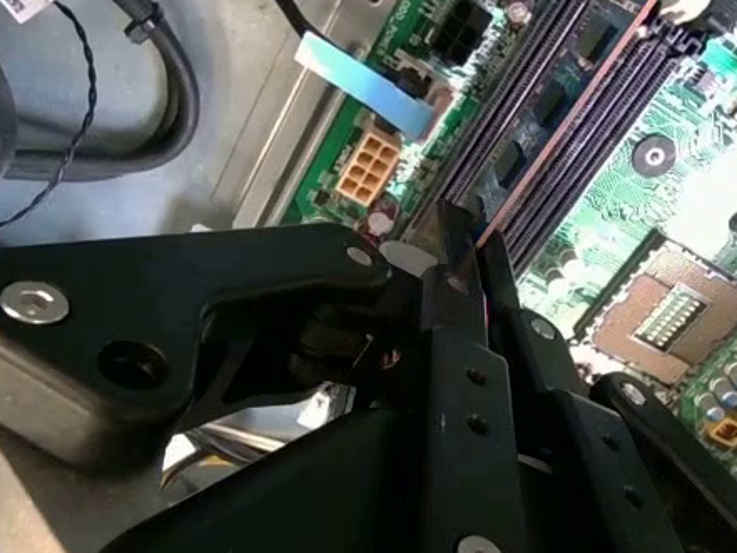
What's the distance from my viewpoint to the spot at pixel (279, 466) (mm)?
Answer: 73 mm
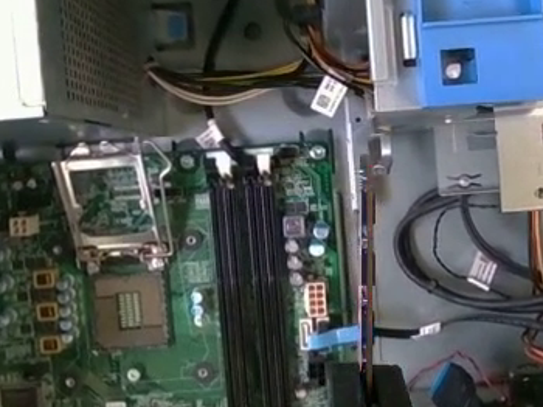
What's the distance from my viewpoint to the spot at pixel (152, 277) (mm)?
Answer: 348 mm
